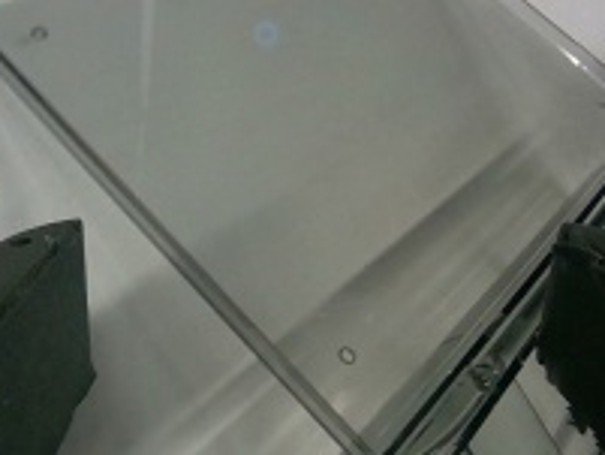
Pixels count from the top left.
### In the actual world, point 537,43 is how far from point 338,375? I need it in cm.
approx 19 centimeters

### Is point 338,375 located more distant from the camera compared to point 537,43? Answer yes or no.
No

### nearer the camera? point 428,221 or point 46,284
Point 46,284 is nearer the lens.

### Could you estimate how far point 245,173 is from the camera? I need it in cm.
Around 16 centimeters.

